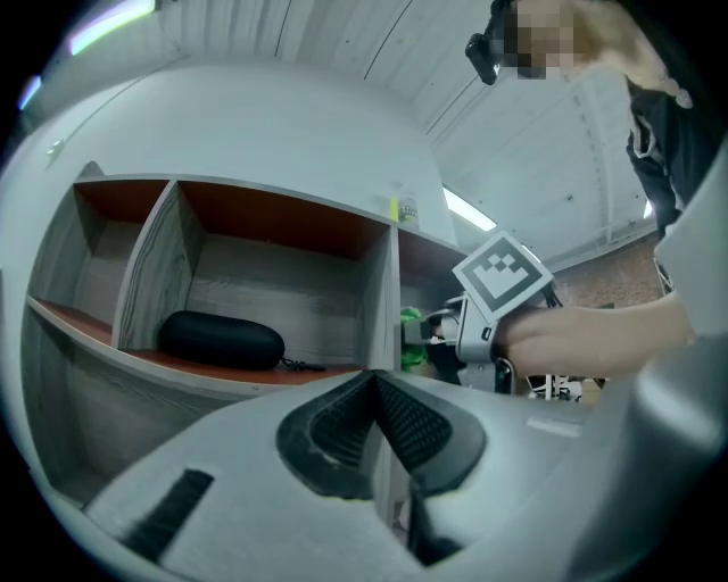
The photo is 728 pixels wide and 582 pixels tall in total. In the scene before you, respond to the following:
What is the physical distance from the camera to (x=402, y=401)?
7.9 centimetres

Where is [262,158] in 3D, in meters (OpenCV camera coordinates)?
(-0.252, -0.315, 0.317)

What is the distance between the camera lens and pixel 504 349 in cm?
12.6

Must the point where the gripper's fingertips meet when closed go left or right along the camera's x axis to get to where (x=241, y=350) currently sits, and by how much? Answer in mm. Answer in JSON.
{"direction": "left", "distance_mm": 147}

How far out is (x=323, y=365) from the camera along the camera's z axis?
0.841 feet

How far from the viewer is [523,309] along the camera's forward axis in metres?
0.12

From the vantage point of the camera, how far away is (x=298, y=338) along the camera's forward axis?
265 millimetres

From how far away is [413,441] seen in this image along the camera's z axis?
0.220 feet

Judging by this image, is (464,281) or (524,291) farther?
(464,281)

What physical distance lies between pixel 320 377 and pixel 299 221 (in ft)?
0.70

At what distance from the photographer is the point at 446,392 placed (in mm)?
73

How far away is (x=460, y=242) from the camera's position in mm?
2934

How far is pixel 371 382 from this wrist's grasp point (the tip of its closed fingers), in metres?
0.01

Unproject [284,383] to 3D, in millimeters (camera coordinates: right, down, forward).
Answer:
(-77, 89, 140)

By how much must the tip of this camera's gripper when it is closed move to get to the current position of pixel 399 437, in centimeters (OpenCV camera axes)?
(1.0, 2.9, -3.3)

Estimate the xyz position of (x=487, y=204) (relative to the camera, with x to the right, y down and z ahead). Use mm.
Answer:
(1693, -1195, 1977)

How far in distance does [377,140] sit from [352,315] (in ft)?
2.14

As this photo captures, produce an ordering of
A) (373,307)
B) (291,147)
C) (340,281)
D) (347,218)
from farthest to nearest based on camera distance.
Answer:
1. (291,147)
2. (340,281)
3. (373,307)
4. (347,218)

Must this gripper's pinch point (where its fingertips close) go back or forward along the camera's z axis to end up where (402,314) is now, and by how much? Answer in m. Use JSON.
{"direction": "forward", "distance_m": 0.129}

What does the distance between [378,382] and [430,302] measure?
34.4cm

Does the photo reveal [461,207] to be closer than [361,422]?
No

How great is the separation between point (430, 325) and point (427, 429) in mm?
128

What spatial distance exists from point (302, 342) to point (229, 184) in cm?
25.0

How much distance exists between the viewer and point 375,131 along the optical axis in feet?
1.80

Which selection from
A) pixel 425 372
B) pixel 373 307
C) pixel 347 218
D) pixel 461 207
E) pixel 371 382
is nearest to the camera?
pixel 371 382

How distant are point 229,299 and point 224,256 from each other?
0.257 ft
